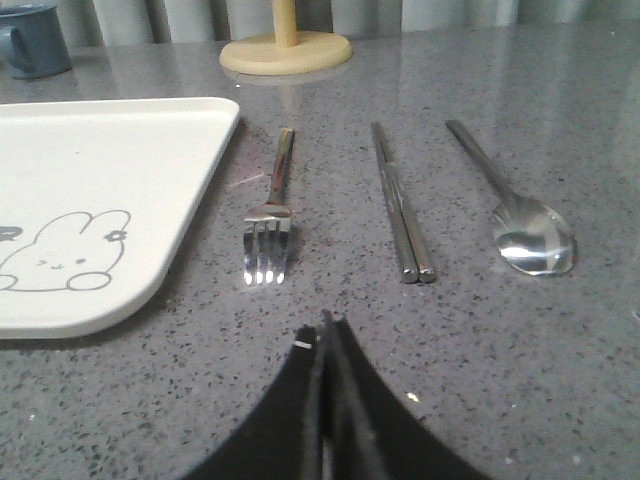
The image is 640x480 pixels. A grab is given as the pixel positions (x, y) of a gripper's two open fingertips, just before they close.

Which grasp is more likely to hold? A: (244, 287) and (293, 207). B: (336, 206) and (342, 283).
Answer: A

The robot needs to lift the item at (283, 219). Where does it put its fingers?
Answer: [[222, 248], [315, 236]]

